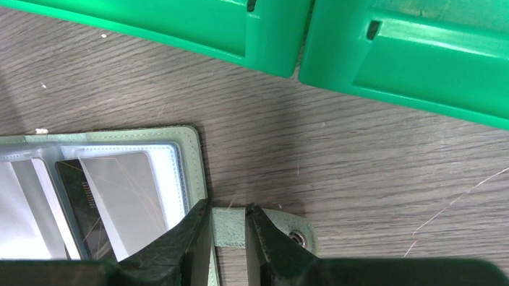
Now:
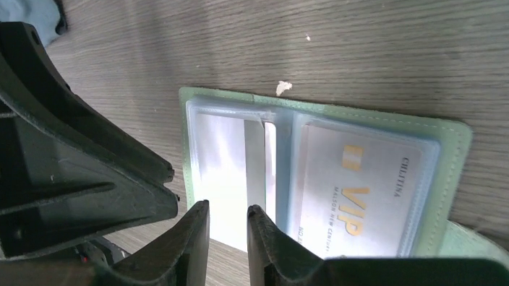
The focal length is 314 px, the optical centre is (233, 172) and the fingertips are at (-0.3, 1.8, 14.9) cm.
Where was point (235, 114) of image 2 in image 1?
[3, 159]
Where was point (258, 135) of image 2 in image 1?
[33, 175]
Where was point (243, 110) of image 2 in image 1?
[11, 153]
